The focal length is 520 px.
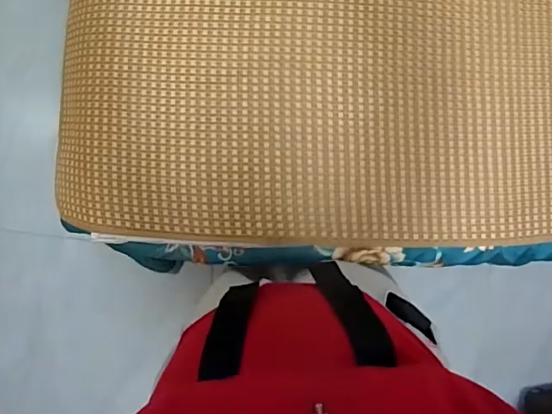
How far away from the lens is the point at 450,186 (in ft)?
3.010

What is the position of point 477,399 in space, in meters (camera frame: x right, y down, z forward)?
(0.123, 0.126, 0.296)

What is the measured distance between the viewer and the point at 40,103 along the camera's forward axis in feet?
4.641

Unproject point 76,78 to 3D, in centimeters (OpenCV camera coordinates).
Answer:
(-40.2, -24.3, 96.5)

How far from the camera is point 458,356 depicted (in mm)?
1560

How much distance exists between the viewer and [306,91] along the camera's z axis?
2.968 feet

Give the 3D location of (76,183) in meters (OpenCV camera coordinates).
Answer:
(-0.395, -0.037, 0.978)

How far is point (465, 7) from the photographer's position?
2.854 ft

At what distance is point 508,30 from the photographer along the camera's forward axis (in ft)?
2.865

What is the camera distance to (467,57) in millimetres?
882

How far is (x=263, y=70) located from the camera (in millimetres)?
909

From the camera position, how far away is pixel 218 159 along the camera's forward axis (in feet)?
3.029
